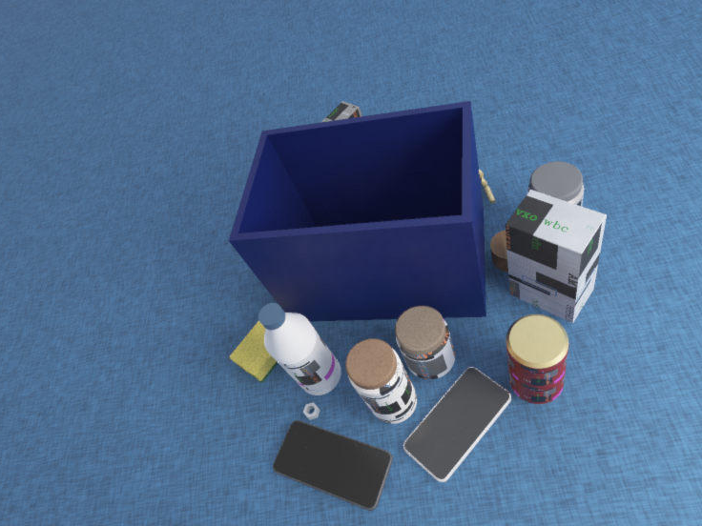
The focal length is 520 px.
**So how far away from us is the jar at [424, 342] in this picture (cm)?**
64.3

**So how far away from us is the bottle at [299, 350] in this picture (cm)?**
64.4

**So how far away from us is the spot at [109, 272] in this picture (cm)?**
101.7

